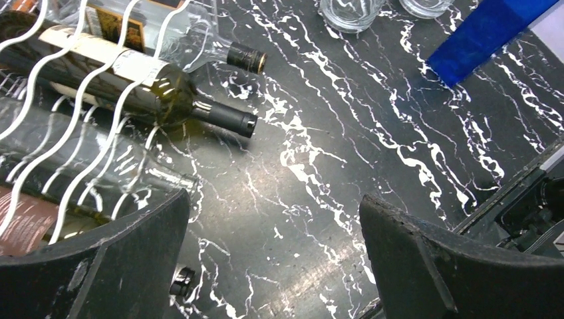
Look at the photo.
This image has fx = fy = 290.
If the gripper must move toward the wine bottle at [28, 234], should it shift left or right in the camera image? left
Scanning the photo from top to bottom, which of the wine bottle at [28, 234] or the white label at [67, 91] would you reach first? the white label
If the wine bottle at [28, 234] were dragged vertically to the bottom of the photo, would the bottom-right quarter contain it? no
